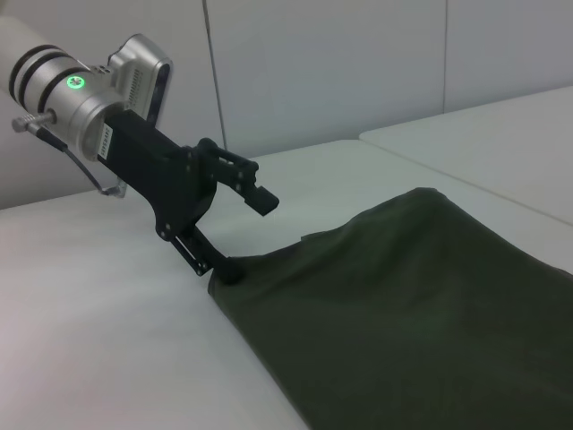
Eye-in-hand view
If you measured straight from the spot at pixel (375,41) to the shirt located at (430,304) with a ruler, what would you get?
Around 53.4 centimetres, point to point.
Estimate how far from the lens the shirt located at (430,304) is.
The camera is 39.4 centimetres from the shirt located at (430,304).
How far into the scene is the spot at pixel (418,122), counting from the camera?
It's about 87.5 centimetres away.
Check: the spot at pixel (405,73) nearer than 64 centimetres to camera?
no
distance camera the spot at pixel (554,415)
Maybe 29.2 centimetres.
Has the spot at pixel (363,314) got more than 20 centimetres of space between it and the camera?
yes
